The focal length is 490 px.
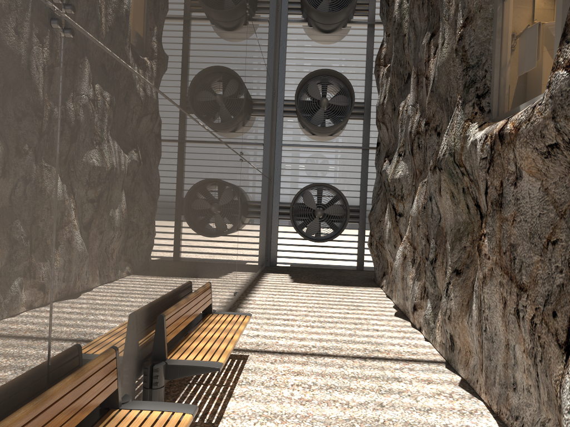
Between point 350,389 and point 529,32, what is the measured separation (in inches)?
145

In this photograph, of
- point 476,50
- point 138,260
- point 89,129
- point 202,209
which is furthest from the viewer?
point 202,209

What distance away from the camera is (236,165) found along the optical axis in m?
7.90

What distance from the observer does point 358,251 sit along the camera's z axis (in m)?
14.5

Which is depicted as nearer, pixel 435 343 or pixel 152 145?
pixel 152 145

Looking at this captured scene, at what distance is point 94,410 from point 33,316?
2.99 feet

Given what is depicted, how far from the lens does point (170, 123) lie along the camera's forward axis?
422 centimetres

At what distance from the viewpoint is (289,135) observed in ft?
48.2

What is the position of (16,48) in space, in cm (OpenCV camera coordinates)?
(-110, -68, 202)

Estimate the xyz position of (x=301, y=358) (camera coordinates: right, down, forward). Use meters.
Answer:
(0.18, 1.62, 5.49)

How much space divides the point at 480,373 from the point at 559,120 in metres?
2.45

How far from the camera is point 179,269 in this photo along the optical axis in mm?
4719

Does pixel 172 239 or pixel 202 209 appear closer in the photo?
pixel 172 239

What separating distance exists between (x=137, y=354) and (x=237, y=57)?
17.0 ft

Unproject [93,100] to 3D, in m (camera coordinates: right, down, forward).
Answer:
(-1.06, -0.62, 2.74)

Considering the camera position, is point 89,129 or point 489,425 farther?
point 489,425

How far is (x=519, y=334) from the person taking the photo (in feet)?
12.2

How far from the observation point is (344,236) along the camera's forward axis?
48.0 ft

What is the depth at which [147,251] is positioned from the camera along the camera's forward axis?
3.77m

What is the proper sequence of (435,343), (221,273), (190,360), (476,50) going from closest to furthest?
(190,360) → (476,50) → (435,343) → (221,273)

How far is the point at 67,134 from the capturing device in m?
2.47

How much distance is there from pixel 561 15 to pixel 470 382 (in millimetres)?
3338

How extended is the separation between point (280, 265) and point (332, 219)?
2.34 metres
